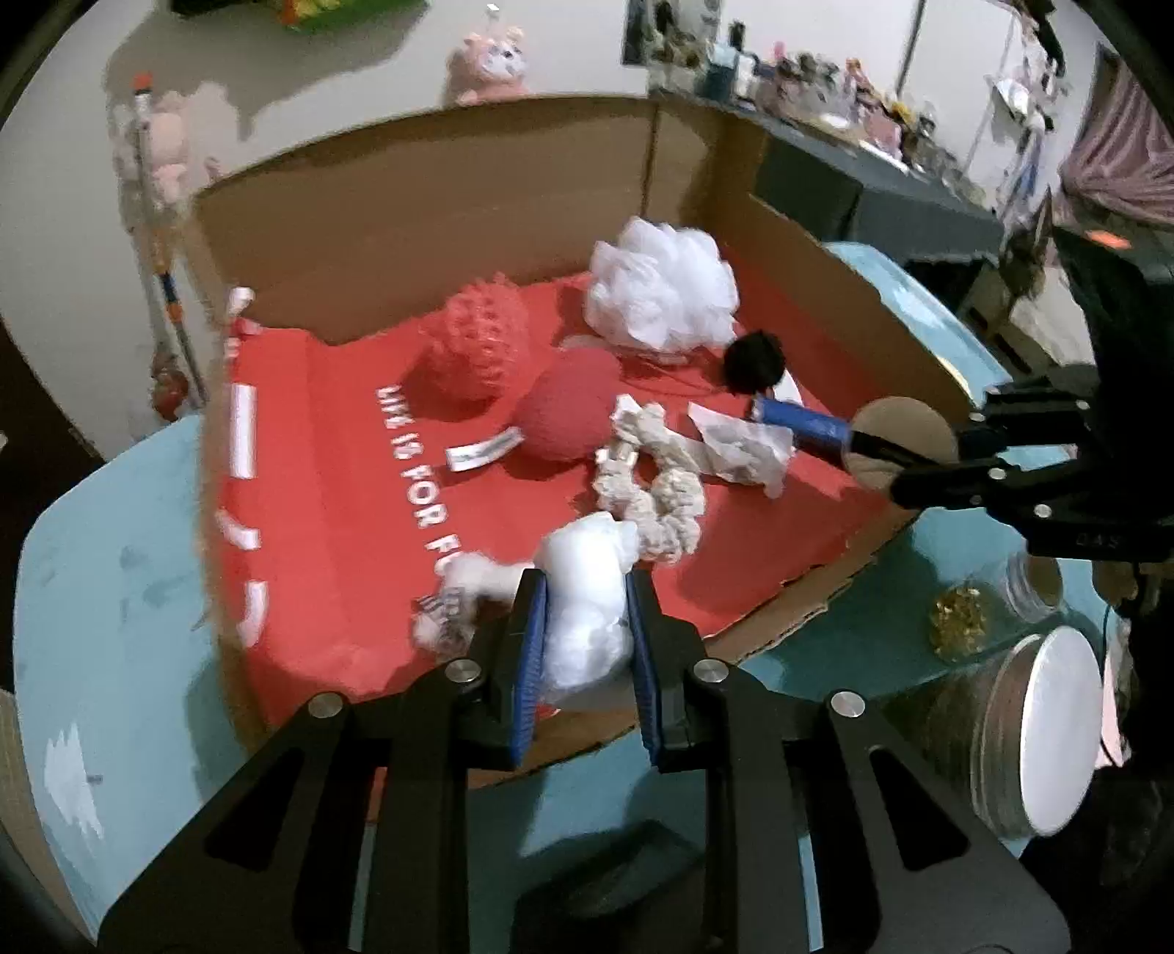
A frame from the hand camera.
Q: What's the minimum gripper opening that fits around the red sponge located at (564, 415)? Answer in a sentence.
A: To fit around the red sponge located at (564, 415), the fingers should spread 0.040 metres.
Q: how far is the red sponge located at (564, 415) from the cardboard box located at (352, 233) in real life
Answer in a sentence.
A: Taking depth into account, the cardboard box located at (352, 233) and the red sponge located at (564, 415) are 0.164 metres apart.
